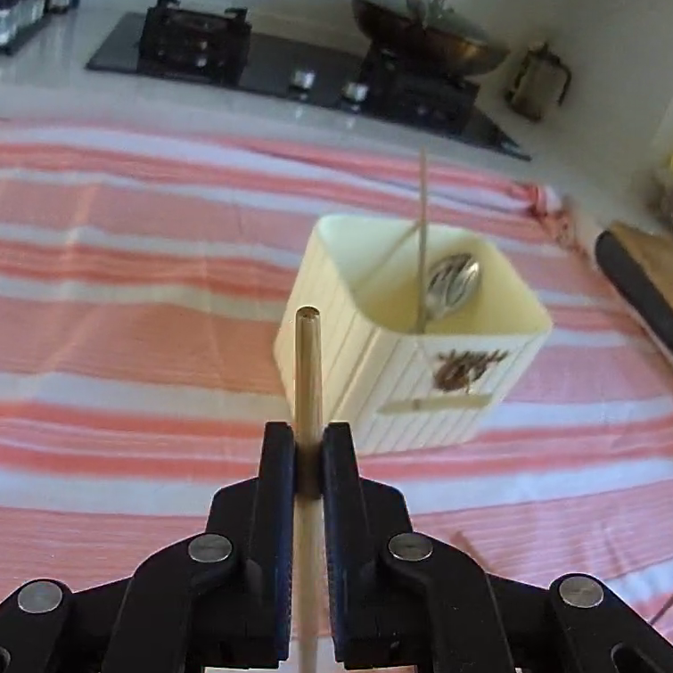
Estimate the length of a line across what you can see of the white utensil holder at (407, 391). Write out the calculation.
True span: about 17.6 cm
Edges: (304, 256), (497, 402)
Apparent span = sqrt((497 - 304)^2 + (402 - 256)^2) = 242 px
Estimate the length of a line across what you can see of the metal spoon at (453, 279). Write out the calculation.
True span: about 5.3 cm
Edges: (446, 316), (459, 252)
Apparent span = sqrt((459 - 446)^2 + (316 - 252)^2) = 65 px
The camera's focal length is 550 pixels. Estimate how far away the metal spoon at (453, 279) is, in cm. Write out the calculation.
Distance = focal length * true span / apparent span = 550 * 5.3 / 65 = 44.8 cm
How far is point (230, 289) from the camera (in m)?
0.489
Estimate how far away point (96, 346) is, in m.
0.392
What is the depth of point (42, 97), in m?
0.614
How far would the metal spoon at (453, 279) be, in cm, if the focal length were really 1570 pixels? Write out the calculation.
Distance = focal length * true span / apparent span = 1570 * 5.3 / 65 = 128.0 cm
